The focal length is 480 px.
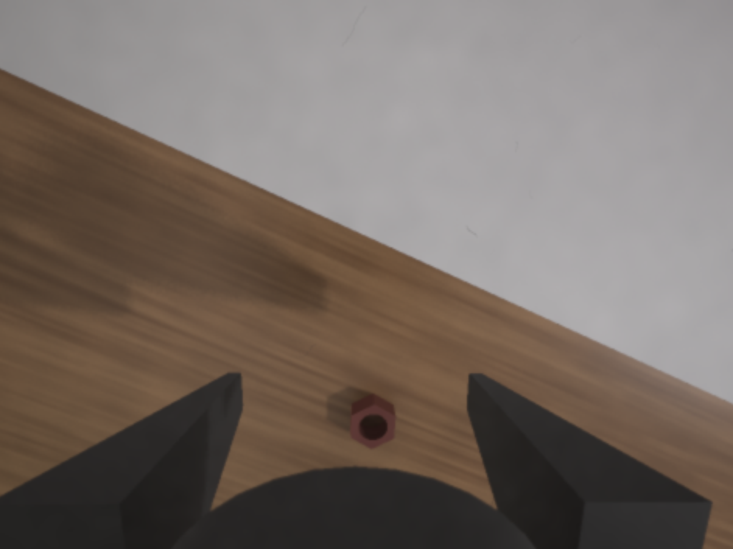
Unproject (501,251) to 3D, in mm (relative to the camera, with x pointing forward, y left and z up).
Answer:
(202, -57, 10)

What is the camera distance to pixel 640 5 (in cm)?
18.0

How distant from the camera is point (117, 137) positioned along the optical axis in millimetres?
183

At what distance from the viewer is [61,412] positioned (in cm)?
21.1

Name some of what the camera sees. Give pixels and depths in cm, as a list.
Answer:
- nut (375, 431): 21.7 cm

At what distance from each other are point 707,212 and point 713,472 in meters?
0.132

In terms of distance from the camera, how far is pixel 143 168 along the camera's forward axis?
18.6cm

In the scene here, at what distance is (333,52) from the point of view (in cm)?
17.9

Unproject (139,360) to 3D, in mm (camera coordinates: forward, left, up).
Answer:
(206, 98, -37)

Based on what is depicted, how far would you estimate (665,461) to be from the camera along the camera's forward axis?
233 millimetres

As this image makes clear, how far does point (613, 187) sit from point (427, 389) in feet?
0.386

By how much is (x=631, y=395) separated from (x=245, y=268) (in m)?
0.186

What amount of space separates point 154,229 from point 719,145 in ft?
0.764

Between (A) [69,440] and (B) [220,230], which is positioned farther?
(A) [69,440]

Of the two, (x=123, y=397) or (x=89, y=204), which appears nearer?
(x=89, y=204)

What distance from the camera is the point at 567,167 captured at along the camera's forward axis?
0.638 feet

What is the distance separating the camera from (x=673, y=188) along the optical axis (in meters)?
0.199
